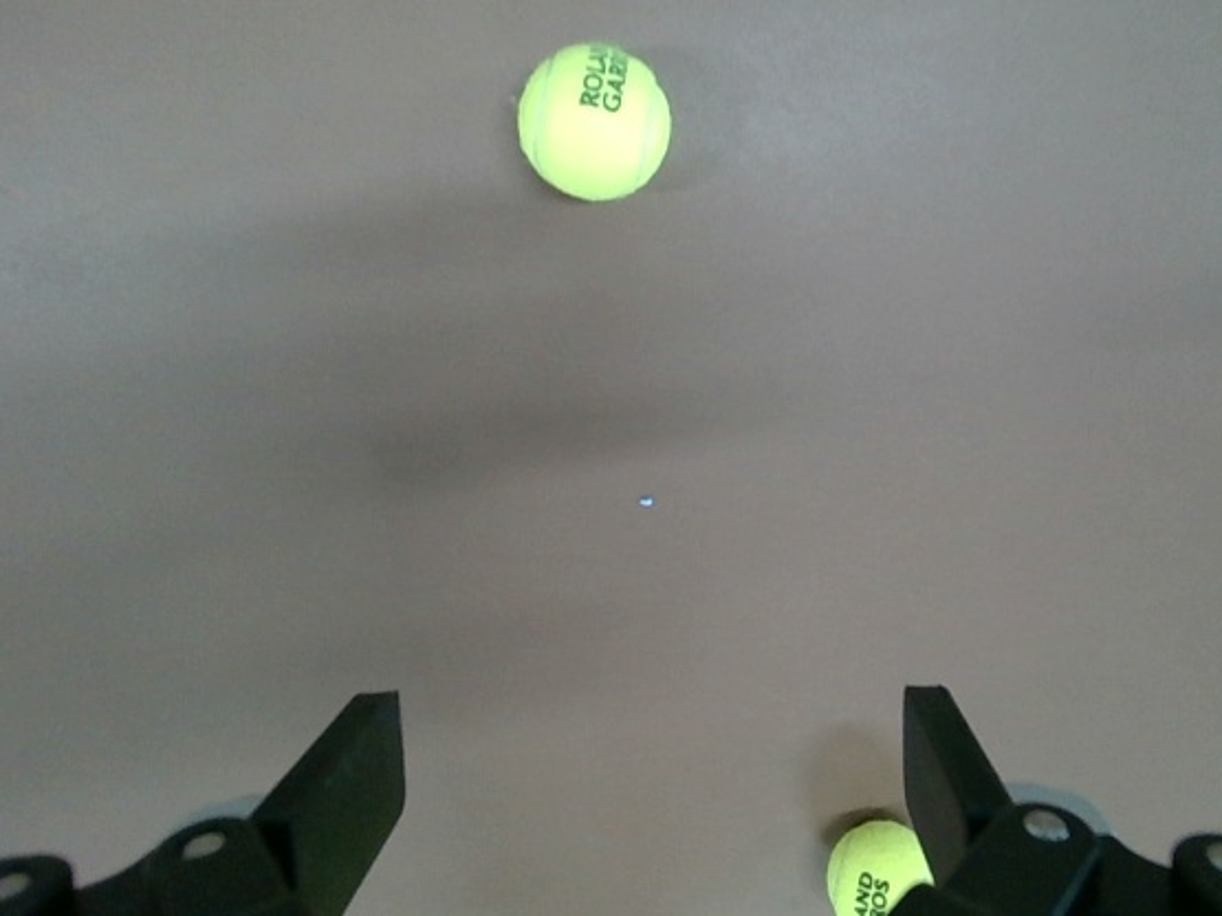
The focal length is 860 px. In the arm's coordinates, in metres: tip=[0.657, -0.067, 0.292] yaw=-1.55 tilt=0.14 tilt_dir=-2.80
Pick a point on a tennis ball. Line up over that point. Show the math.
Tennis ball: at (595, 111)
Spot straight below the gripper: (659, 368)
Error right in the picture ≈ -0.023 m
Error up in the picture ≈ 0.126 m
Picture right, in the arm's axes = (cos(yaw), sin(yaw)) = (cos(-1.55), sin(-1.55)) = (0.021, -1.000)
Picture up, in the arm's axes = (-sin(yaw), cos(yaw)) = (1.000, 0.021)
Move = error right × picture right + error up × picture up = -0.023 × (0.021, -1.000) + 0.126 × (1.000, 0.021) = (0.126, 0.026) m
Goal = tip + move = (0.657, -0.067) + (0.126, 0.026) = (0.783, -0.041) m
Distance to move = √(0.126² + 0.026²) = 0.129 m
Lined up already (within 0.02 m)? 0.129 ≥ 0.02, so no
